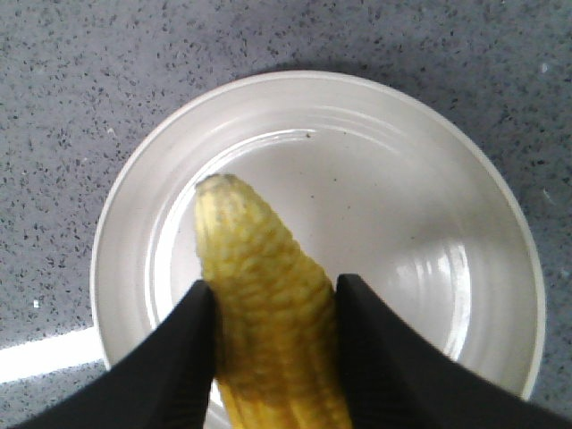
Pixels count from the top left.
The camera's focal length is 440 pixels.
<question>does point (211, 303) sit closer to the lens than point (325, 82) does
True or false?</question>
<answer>true</answer>
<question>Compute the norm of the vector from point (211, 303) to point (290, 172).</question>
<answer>roughly 11.3 cm</answer>
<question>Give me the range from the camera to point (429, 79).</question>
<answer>roughly 20.0 cm</answer>
